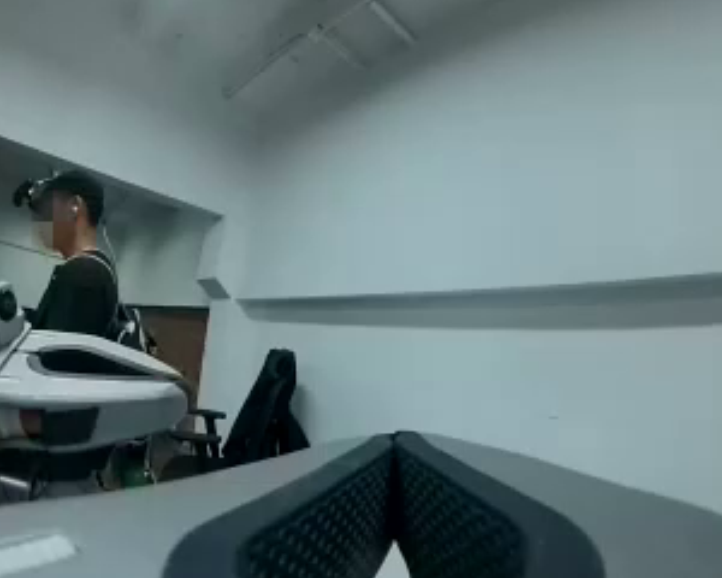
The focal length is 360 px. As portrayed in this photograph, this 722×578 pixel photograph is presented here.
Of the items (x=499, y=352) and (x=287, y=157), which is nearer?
(x=499, y=352)

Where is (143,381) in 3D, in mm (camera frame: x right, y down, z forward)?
(-126, 54, 195)

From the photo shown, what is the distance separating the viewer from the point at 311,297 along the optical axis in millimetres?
2097

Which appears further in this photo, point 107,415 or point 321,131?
point 321,131

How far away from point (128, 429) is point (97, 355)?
0.07 m

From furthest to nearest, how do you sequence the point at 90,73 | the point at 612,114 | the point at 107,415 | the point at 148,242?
1. the point at 148,242
2. the point at 90,73
3. the point at 612,114
4. the point at 107,415

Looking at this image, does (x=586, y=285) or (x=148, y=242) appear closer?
(x=586, y=285)

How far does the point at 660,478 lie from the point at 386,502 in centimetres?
139.8

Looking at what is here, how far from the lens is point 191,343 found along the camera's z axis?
3628mm

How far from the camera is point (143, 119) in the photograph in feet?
7.66

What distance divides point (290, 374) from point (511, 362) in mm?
1183

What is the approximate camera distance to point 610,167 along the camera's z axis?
1.07m

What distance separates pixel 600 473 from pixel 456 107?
169.5cm

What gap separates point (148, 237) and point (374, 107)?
463.6 centimetres

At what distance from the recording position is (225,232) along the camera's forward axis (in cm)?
277.5

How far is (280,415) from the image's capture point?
1.98 meters

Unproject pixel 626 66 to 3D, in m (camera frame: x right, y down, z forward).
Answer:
(1.022, -0.865, 1.039)

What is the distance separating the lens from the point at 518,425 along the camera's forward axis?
51.41 inches

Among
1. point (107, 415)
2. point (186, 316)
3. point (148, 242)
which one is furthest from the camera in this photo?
point (148, 242)

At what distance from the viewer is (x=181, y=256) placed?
157.39 inches

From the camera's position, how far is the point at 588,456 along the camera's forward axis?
1.10m

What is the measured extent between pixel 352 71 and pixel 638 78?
72.24 inches

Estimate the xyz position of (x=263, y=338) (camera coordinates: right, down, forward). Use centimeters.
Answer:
(-70.8, 36.0, 262.0)
